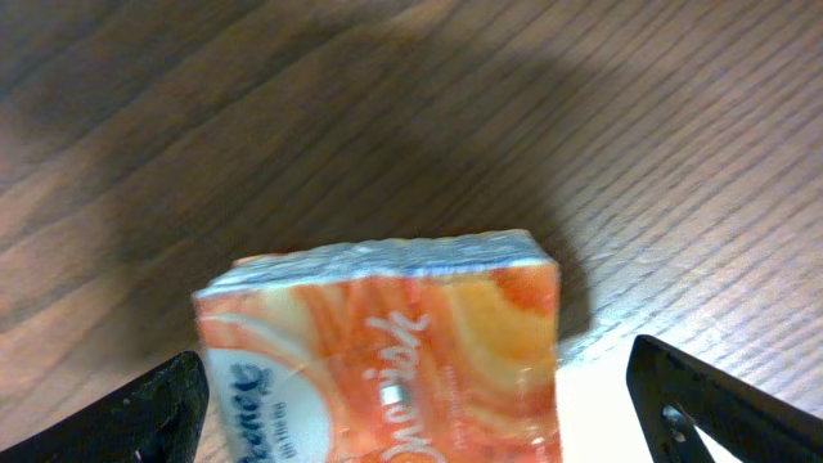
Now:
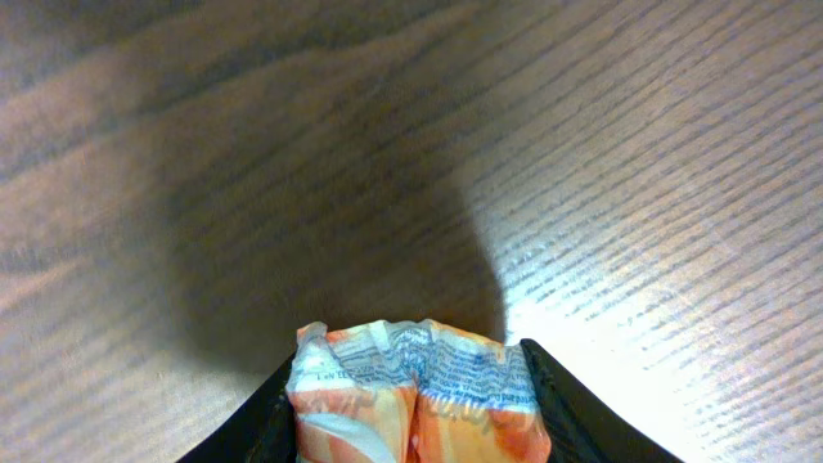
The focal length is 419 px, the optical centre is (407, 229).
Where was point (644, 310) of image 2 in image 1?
[713, 224]
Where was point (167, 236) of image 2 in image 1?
[253, 211]
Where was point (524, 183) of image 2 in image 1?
[567, 114]
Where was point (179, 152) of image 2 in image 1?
[256, 135]
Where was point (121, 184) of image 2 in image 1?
[211, 171]
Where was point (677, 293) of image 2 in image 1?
[744, 203]
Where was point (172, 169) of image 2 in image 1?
[252, 150]
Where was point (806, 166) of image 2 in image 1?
out of view
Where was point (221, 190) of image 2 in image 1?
[295, 163]
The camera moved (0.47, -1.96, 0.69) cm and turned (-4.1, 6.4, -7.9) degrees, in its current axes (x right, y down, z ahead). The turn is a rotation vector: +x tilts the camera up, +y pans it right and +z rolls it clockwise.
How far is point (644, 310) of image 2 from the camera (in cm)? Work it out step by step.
Match in image 1: (713, 224)
Lens distortion: small
Without the rotation = (713, 224) rotated by (4.1, -6.4, 7.9) degrees = (646, 232)
Disparity in y = 232 − 310 = -78 px
Pixels from centre = 232 − 229 = 3 px
Depth = (focal length × move down − pixels from centre × move ahead) / disparity = (419 × (-1.96) − 3 × 0.69) / (-78) = (-821.24 − 2.07) / (-78) = -823.31 / (-78) = 10.6 cm
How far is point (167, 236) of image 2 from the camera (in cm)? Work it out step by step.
Match in image 1: (253, 211)
Lens distortion: small
Without the rotation = (253, 211) rotated by (4.1, -6.4, 7.9) degrees = (202, 154)
Disparity in y = 154 − 236 = -82 px
Pixels from centre = 154 − 229 = -75 px
Depth = (focal length × move down − pixels from centre × move ahead) / disparity = (419 × (-1.96) − (-75) × 0.69) / (-82) = (-821.24 − (-51.75)) / (-82) = -769.49 / (-82) = 9.4 cm
